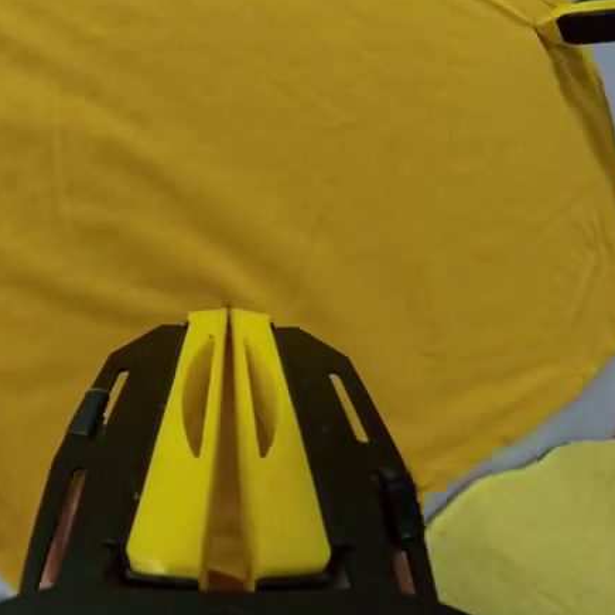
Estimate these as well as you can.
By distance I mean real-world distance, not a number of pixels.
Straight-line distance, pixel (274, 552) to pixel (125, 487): 3.0 cm.
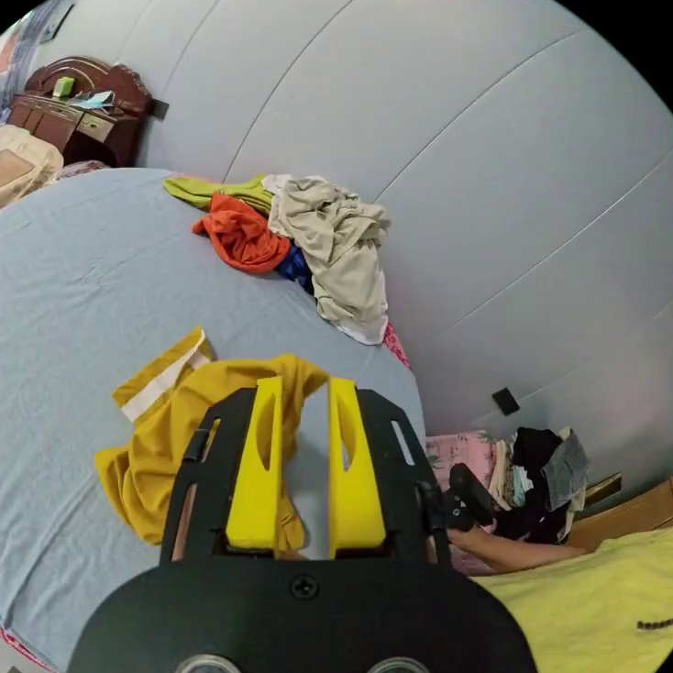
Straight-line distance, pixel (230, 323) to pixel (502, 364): 114.9 cm.
